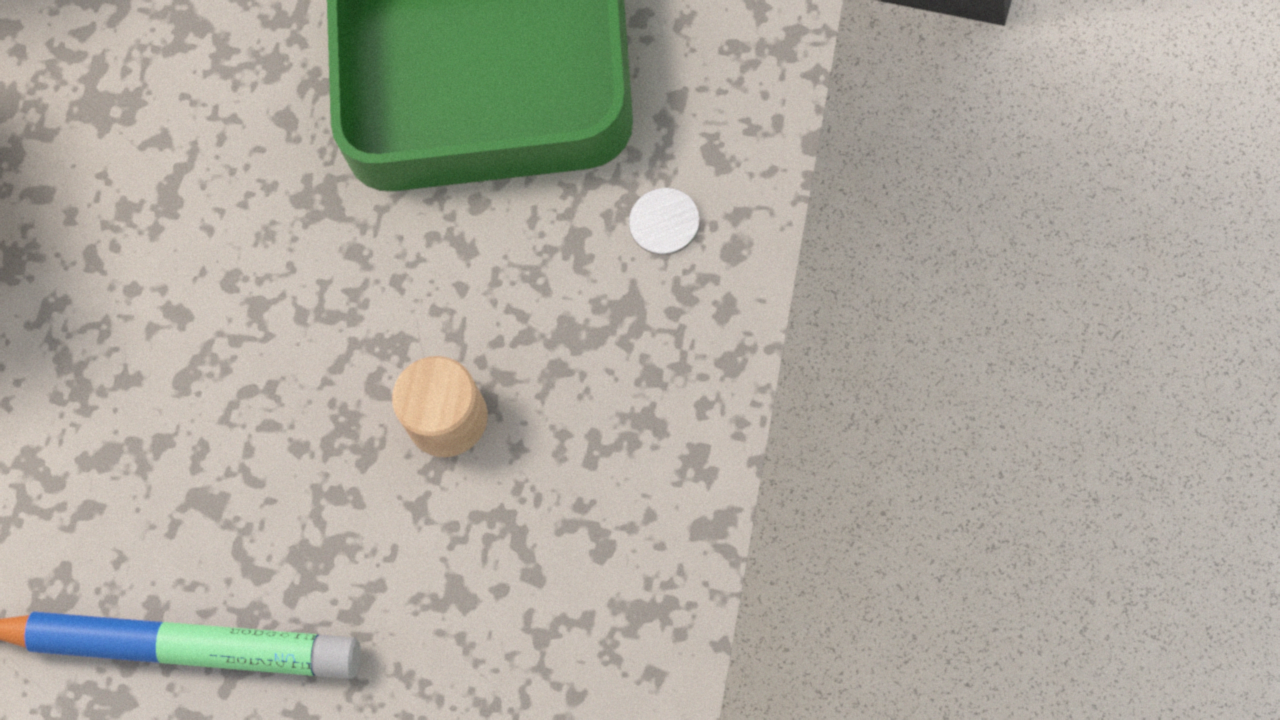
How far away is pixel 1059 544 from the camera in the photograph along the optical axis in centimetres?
170.1

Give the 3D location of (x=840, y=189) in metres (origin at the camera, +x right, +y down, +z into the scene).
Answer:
(0.127, -0.108, 1.798)

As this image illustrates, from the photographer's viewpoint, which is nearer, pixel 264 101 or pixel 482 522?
pixel 482 522

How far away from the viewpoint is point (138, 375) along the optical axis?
981 millimetres

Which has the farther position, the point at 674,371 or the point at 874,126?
the point at 874,126

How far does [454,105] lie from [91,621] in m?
0.218

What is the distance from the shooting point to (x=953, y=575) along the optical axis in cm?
170.3

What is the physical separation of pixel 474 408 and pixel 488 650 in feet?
0.261

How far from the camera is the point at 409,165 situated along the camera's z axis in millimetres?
973

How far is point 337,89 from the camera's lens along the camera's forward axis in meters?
0.981

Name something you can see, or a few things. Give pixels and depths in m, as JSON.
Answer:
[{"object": "marker", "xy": [184, 644], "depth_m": 0.931}, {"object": "coin", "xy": [664, 221], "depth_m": 0.973}]

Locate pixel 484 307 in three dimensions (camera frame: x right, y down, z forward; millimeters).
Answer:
(-53, -18, 973)

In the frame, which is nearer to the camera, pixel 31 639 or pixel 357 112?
pixel 31 639

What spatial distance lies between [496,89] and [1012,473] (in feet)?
2.593

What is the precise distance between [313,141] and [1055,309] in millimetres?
838

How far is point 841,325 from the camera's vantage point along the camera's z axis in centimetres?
176.7

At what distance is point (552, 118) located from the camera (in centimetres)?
99.1

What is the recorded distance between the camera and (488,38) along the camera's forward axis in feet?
3.297
